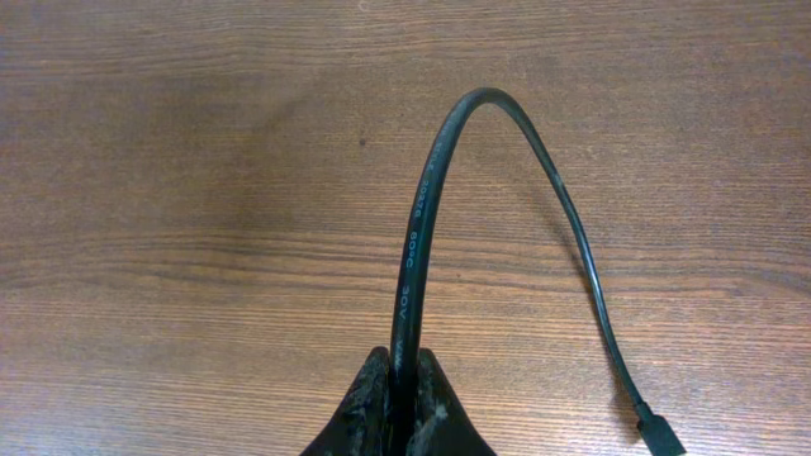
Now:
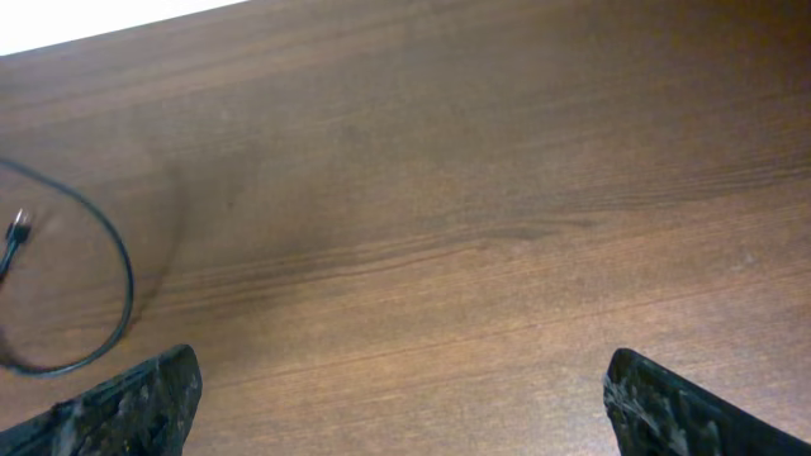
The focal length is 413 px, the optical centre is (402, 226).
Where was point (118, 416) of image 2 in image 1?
on the gripper
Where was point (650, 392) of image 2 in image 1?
on the gripper
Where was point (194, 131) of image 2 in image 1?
[318, 22]
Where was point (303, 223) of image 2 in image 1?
[466, 194]
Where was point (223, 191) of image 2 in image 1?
[354, 123]
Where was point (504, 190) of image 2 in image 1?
[783, 208]
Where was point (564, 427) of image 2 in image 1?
out of view
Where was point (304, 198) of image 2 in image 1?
[470, 156]
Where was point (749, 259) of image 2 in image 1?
out of view
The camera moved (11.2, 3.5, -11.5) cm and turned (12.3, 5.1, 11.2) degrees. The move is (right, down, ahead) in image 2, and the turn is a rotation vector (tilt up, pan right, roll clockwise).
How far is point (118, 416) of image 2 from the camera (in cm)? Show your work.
Match in image 1: it moves with the camera, so can't triangulate
Depth: about 7.0 cm
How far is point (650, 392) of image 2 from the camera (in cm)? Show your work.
Match in image 1: it moves with the camera, so can't triangulate
Depth: about 7.9 cm
